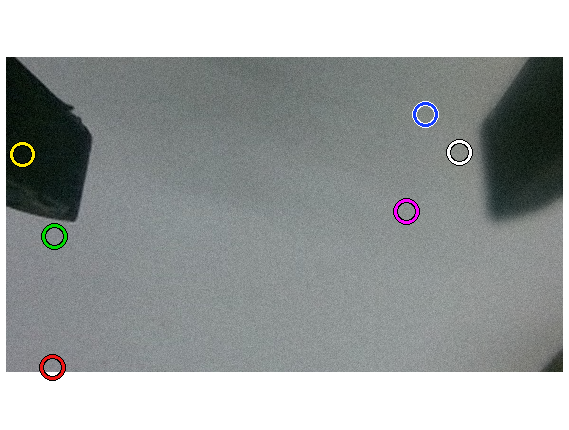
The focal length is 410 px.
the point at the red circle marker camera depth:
253 millimeters
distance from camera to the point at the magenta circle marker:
191 millimeters
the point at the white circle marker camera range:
175 millimeters
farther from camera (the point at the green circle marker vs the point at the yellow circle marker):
The point at the green circle marker
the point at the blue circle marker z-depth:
169 millimeters
